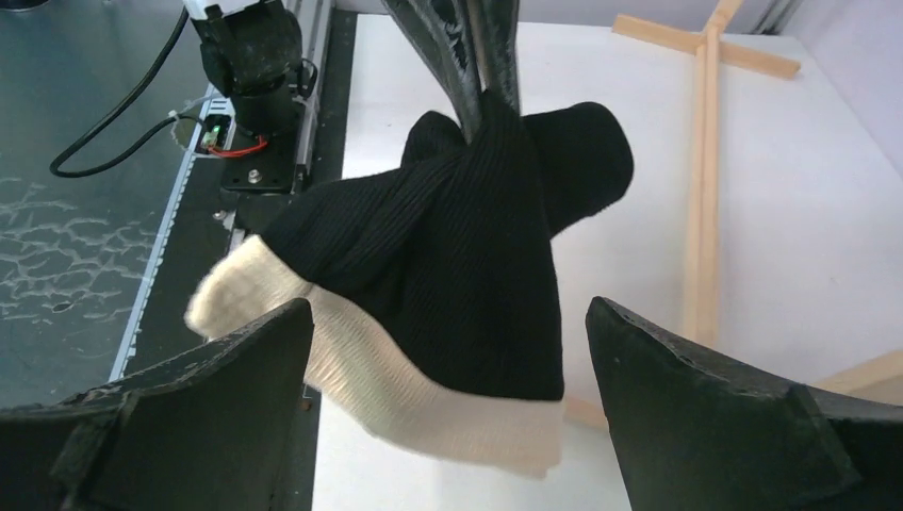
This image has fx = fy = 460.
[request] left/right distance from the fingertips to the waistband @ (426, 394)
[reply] left: 0.3 inches
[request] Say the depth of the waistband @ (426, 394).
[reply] 6.4 inches
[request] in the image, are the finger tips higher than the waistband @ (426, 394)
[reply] yes
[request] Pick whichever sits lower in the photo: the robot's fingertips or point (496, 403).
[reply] point (496, 403)
